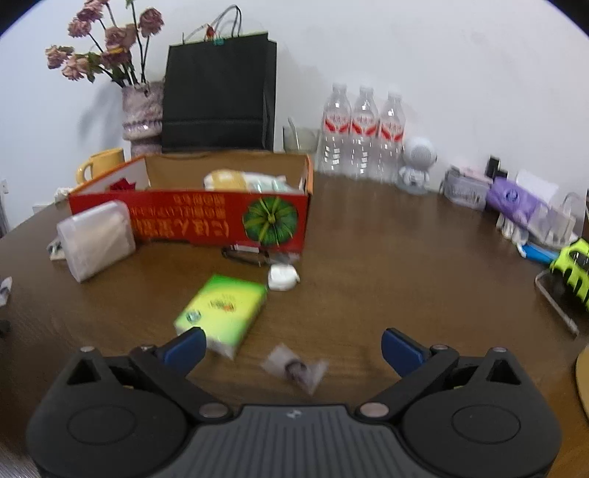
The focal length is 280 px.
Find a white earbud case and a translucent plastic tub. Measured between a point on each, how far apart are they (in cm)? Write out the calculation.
White earbud case: pixel (281, 277), depth ≈ 25.2 cm
Translucent plastic tub: pixel (96, 239), depth ≈ 23.0 cm
Gap in the image plane ≈ 19.8 cm
Depth gap = 25.2 - 23.0 = 2.2 cm
Distance = sqrt(gap in the image plane^2 + depth gap^2) = sqrt(19.8^2 + 2.2^2) = 19.9 cm
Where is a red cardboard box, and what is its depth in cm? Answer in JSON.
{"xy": [191, 220], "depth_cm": 28.5}
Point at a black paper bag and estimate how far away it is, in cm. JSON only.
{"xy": [220, 96], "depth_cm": 48.5}
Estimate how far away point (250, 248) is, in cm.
30.1
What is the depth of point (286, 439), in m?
0.047
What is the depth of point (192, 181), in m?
0.482
